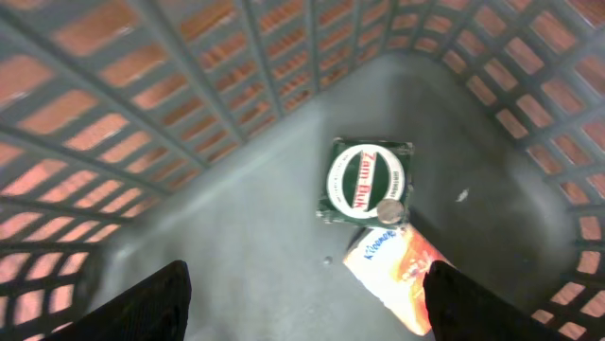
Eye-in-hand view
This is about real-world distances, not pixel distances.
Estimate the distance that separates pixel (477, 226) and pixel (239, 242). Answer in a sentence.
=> The direct distance between pixel (477, 226) and pixel (239, 242) works out to 19.5 cm.
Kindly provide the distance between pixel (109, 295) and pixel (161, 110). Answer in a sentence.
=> Pixel (161, 110) lies at a distance from pixel (109, 295) of about 17.4 cm.
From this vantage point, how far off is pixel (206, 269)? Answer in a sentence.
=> Relative to the camera, pixel (206, 269) sits at a depth of 24.6 cm.
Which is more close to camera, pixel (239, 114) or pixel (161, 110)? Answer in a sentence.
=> Between pixel (161, 110) and pixel (239, 114), the nearer to the camera turns out to be pixel (161, 110).
